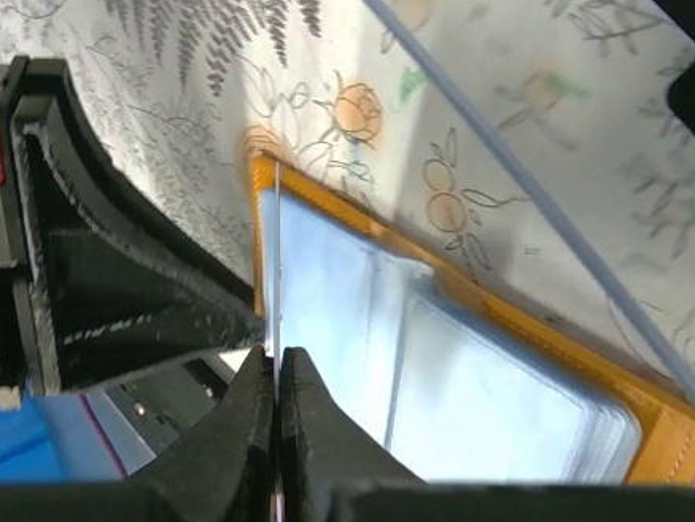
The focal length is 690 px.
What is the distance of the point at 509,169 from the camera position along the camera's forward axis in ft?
0.545

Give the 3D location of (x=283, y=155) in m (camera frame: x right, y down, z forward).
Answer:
(-0.022, -0.035, 0.230)

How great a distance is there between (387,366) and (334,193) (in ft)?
0.186

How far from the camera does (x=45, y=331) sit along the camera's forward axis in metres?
0.214

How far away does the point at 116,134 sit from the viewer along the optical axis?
32.5cm

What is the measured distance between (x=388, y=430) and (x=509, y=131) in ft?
0.354

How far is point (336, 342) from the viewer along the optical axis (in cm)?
23.3

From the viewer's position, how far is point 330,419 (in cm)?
10.2

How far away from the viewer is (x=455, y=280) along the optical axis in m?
0.192

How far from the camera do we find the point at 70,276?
0.724 feet

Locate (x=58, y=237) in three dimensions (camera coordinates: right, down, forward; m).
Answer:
(-0.092, -0.007, 0.212)

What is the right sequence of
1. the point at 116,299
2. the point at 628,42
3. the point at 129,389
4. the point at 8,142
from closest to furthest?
the point at 628,42 → the point at 8,142 → the point at 116,299 → the point at 129,389

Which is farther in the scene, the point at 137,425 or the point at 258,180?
the point at 137,425

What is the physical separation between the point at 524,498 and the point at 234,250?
0.826 ft

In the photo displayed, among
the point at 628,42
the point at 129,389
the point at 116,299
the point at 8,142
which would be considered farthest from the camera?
the point at 129,389

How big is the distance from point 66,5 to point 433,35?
0.729 ft

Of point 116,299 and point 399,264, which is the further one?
point 116,299

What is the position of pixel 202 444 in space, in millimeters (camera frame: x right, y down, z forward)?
(-19, 25, 90)

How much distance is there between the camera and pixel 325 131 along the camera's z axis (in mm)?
210

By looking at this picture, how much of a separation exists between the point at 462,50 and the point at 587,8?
32mm

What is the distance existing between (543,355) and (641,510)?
0.147 m

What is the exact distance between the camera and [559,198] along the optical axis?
159mm

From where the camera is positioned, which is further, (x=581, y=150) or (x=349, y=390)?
(x=349, y=390)
